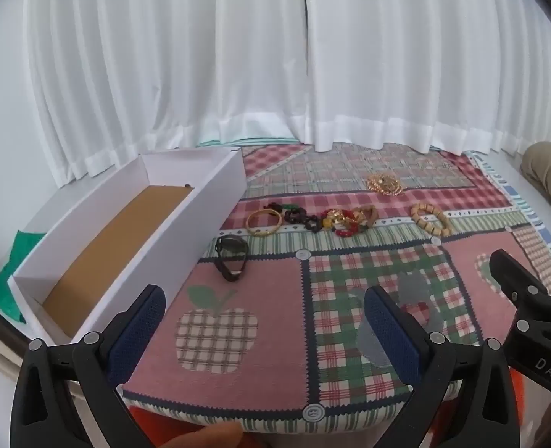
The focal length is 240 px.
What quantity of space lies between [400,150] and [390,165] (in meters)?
0.124

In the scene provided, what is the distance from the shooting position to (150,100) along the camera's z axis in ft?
1.979

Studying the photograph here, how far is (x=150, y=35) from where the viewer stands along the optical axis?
45.8 centimetres

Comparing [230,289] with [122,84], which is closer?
[230,289]

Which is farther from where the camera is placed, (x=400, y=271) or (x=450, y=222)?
(x=450, y=222)

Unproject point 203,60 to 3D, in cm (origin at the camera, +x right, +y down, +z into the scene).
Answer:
(-20.3, -47.7, 54.4)

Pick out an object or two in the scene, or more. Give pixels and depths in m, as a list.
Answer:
- black watch (230,257): 0.364 m
- patchwork cloth (250,352): 0.244 m

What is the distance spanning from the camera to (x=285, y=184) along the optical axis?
513mm

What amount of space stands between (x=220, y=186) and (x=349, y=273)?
0.257 m

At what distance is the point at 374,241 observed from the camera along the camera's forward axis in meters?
0.361

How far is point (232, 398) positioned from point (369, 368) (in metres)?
0.152

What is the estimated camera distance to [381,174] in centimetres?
51.5

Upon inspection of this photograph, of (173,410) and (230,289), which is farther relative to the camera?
(230,289)

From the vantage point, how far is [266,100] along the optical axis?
657 mm

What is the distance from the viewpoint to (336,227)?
39.9 cm

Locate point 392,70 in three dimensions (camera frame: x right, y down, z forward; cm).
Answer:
(33.4, -42.4, 49.4)

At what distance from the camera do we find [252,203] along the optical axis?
47.0 centimetres

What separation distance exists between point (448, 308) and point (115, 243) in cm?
59.6
